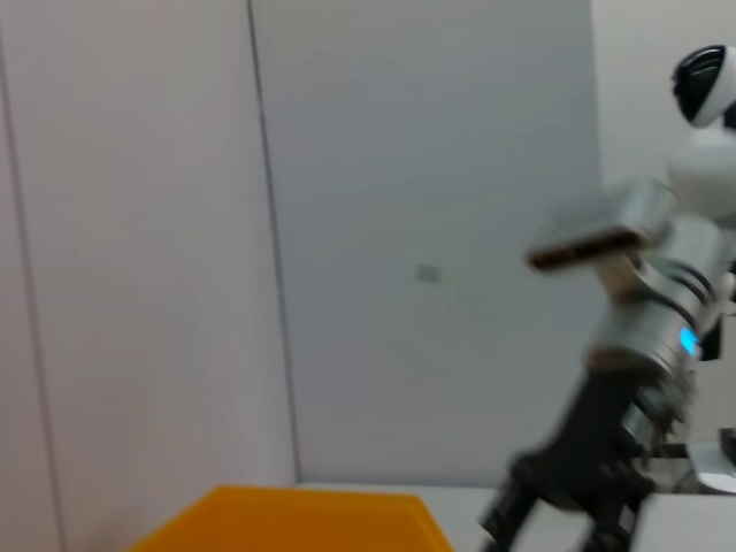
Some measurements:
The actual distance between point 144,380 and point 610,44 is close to 1918 mm.
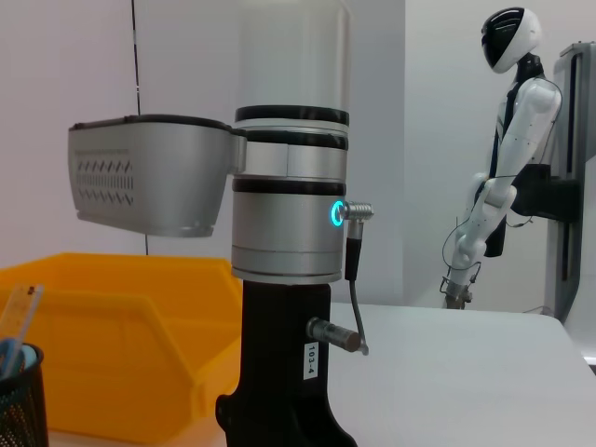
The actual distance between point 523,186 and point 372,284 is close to 1382 mm.
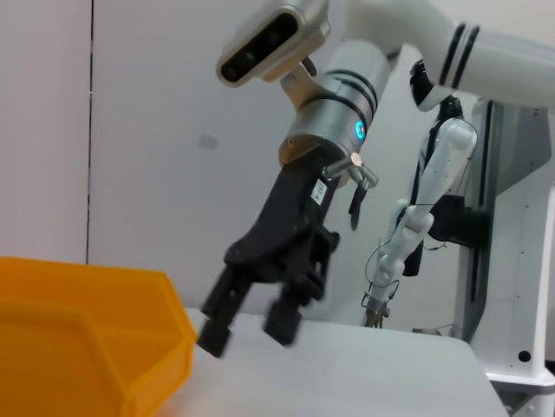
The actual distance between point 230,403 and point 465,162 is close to 1560 mm.
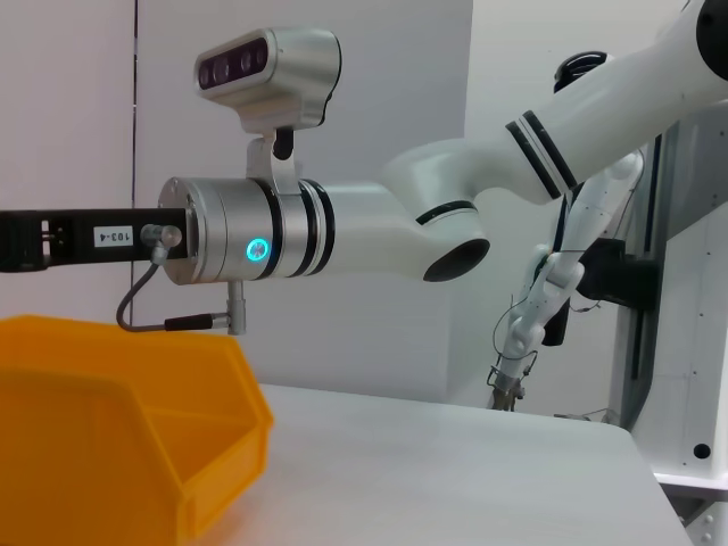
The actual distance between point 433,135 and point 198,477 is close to 509 mm.
